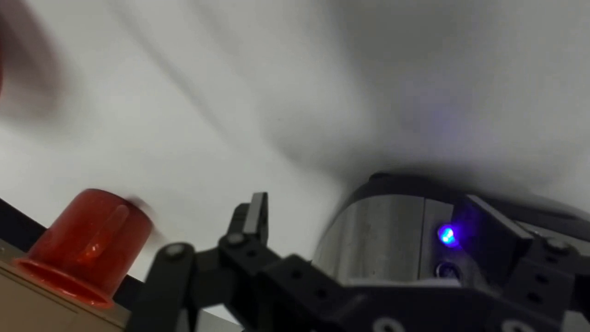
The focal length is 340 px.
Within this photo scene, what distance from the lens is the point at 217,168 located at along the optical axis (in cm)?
25.9

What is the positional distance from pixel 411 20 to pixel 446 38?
1.6 centimetres

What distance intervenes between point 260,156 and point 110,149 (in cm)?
13.9

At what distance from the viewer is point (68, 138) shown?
0.286 m

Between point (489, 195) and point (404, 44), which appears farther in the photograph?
point (489, 195)

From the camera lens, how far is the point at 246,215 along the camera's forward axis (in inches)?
5.47

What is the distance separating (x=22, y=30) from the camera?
205 millimetres

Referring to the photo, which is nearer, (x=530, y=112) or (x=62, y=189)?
(x=530, y=112)

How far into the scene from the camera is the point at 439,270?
148 millimetres

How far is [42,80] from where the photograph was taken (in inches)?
9.36

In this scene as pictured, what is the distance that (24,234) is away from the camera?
0.732 meters

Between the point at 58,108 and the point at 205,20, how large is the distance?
0.543 ft

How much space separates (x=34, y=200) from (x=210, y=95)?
358mm

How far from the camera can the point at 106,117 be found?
0.815 ft

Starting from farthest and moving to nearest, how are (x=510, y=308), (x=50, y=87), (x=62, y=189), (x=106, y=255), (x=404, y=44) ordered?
(x=62, y=189), (x=106, y=255), (x=50, y=87), (x=404, y=44), (x=510, y=308)

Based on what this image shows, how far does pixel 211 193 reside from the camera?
0.289 meters

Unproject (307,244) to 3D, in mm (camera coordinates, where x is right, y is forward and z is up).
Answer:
(9, 310, -71)

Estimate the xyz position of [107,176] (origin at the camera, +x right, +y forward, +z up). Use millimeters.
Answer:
(-178, 319, -8)

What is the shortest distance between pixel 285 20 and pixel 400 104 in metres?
0.069

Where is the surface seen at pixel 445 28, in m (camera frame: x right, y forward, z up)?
(0.061, 0.138, 0.057)

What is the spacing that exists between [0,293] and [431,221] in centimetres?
113.1

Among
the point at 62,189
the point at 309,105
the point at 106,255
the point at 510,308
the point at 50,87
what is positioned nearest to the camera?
the point at 510,308
